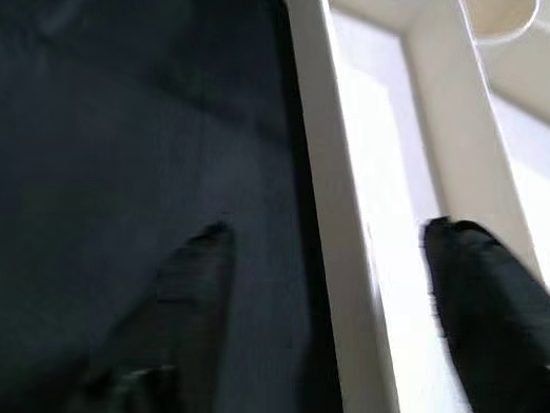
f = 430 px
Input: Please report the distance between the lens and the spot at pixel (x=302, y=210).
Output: approx. 14.0 cm
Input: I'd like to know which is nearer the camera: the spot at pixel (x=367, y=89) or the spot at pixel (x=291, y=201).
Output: the spot at pixel (x=291, y=201)
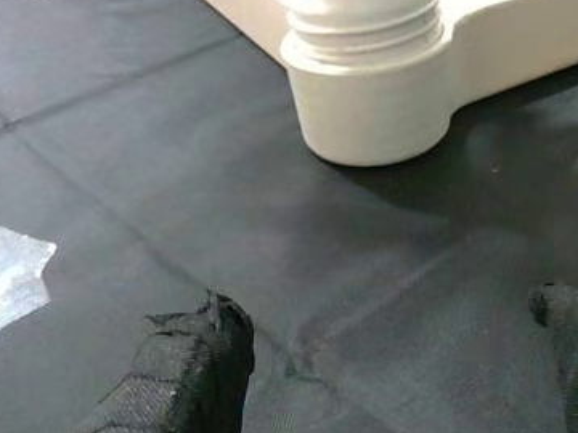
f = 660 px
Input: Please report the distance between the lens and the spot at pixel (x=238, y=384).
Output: approx. 9.6 cm
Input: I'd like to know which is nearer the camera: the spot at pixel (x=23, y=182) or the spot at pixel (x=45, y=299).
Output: the spot at pixel (x=45, y=299)
